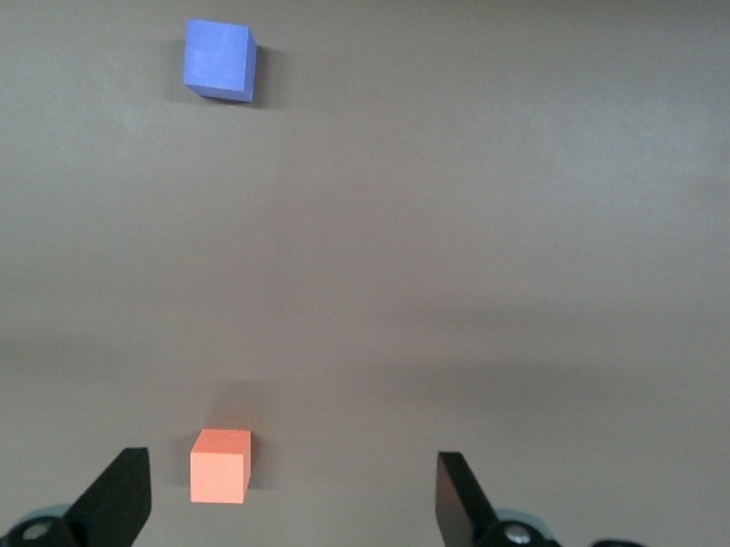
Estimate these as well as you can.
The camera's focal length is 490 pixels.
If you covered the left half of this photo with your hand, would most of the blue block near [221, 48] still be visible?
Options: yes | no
no
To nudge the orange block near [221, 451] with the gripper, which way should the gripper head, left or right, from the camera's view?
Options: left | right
left
